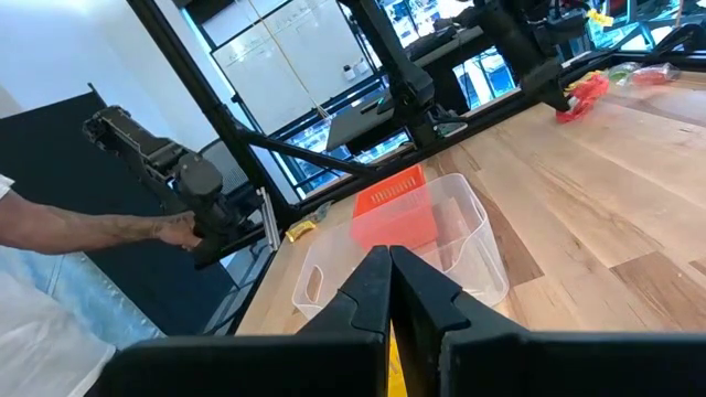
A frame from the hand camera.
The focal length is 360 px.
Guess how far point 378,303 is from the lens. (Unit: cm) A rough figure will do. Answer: 7
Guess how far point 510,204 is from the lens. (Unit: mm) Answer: 443
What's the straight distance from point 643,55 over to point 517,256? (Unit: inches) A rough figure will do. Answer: 19
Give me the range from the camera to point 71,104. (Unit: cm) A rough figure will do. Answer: 198
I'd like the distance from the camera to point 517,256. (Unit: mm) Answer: 356
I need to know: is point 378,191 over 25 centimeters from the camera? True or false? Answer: True.
